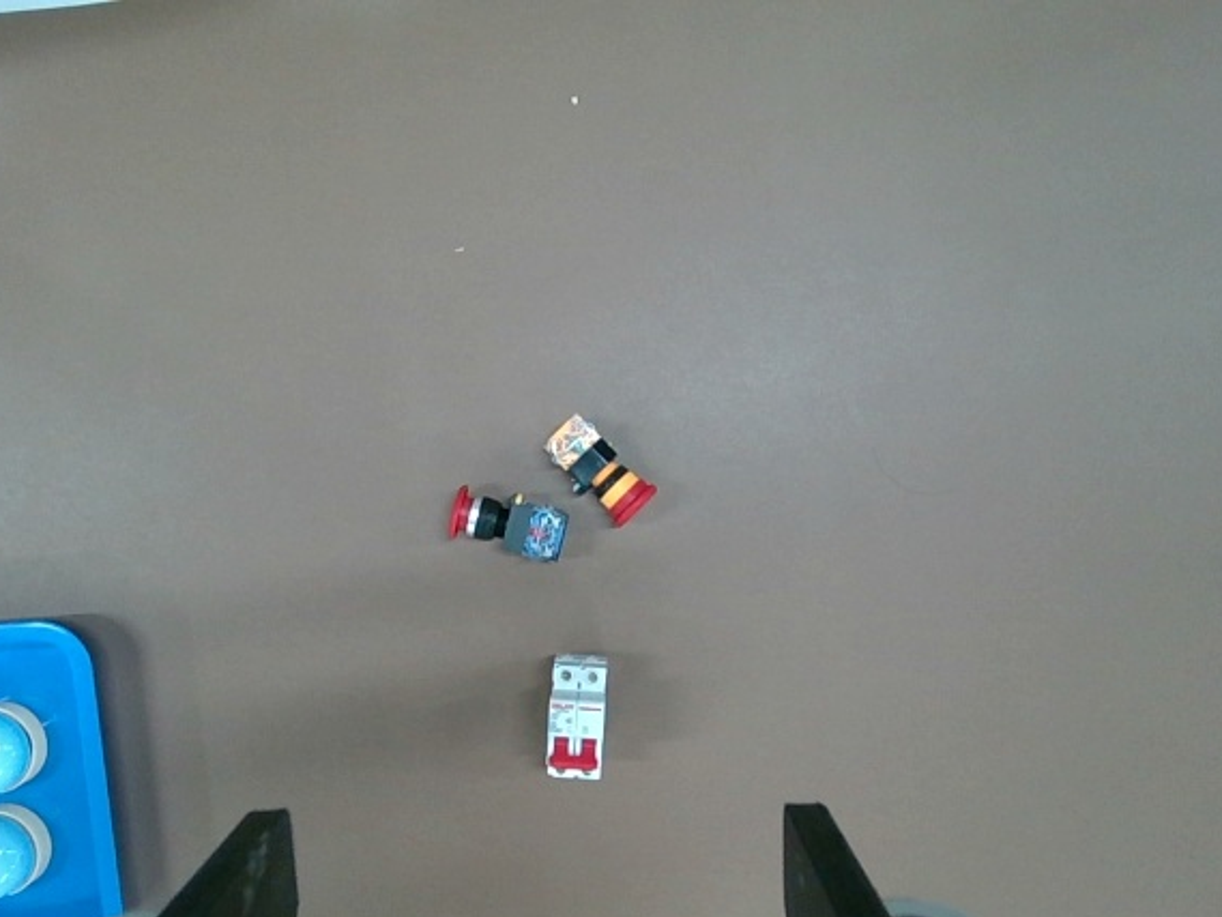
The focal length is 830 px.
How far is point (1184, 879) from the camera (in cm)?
59.4
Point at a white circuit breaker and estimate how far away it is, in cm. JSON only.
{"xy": [576, 720], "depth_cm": 52.9}
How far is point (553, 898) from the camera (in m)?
0.61
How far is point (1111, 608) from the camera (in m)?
0.58
